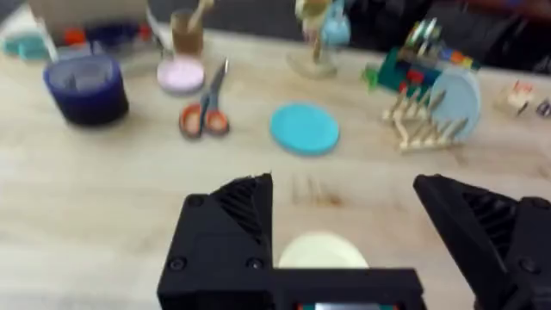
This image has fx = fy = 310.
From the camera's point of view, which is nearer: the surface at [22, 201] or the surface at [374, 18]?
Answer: The surface at [22, 201].
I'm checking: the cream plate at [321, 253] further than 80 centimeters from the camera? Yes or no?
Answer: No.
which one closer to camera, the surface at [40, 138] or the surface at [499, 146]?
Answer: The surface at [40, 138].
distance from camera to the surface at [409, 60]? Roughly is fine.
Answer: Approx. 64 centimeters.
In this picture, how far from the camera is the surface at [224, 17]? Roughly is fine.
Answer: Approx. 238 centimeters.
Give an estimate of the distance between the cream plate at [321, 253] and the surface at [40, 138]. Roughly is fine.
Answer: Approx. 42 centimeters.
